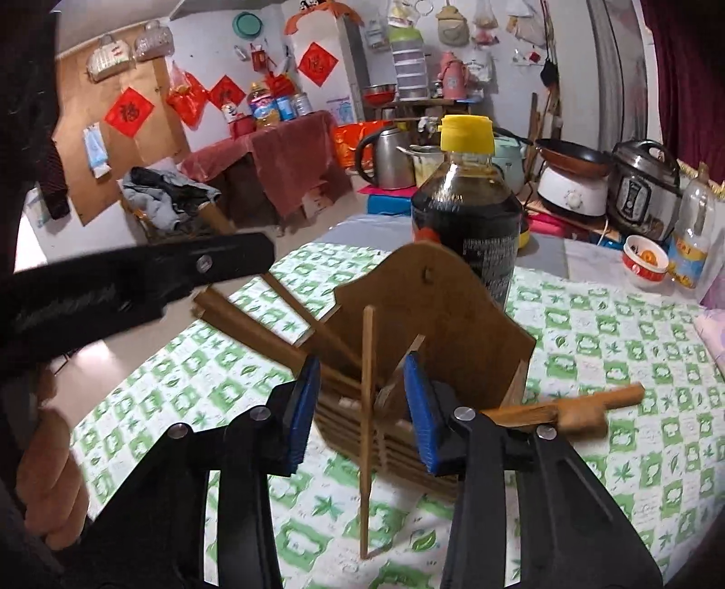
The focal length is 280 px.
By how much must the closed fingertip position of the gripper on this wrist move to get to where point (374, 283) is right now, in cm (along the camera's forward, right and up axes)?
(5.0, 0.6, 4.0)

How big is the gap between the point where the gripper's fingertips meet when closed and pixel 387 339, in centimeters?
7.1

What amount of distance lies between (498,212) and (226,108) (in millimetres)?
1974

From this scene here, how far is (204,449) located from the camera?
2.53 inches

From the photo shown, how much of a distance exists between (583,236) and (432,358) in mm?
712

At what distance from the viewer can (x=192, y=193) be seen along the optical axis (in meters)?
1.435

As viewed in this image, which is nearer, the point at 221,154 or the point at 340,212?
the point at 221,154

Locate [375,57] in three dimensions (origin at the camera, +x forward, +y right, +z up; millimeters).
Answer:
(1794, 110, 2016)

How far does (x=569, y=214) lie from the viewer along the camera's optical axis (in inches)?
22.99

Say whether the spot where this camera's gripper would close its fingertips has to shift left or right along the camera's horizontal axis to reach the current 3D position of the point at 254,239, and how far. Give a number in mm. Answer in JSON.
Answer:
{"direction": "left", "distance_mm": 46}

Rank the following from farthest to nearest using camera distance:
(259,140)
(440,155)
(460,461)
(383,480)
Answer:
1. (259,140)
2. (440,155)
3. (383,480)
4. (460,461)

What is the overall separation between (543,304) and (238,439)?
436 mm

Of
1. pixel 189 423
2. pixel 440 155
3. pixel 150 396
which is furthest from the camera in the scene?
pixel 440 155

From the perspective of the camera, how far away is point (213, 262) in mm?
89

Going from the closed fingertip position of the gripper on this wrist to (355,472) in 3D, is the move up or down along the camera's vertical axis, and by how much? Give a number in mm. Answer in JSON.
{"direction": "down", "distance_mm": 134}

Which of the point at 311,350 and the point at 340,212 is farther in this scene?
the point at 340,212

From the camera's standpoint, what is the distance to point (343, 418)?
0.179 m

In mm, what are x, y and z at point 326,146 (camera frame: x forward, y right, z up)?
(1876, -277, 1073)

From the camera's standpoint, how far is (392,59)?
1760mm

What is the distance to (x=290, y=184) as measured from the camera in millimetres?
1694

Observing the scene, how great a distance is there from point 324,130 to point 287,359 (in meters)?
2.085

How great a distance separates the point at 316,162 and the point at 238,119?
69.0 centimetres

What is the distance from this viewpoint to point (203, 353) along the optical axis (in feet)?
1.217

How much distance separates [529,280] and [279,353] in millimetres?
433

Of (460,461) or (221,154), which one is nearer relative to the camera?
(460,461)

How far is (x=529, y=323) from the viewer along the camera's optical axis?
0.344 metres

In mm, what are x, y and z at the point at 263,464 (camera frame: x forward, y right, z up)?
(62, -27, -48)
